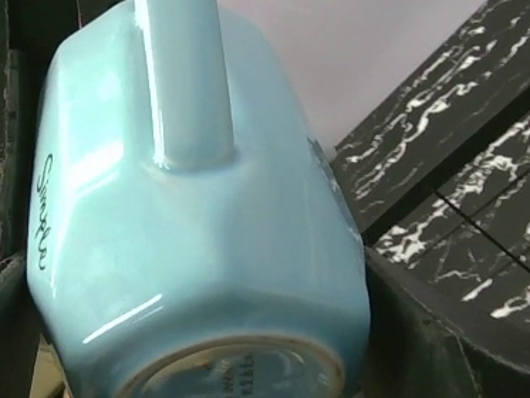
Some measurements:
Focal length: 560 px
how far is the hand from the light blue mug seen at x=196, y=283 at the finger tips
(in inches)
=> ~2.3 inches
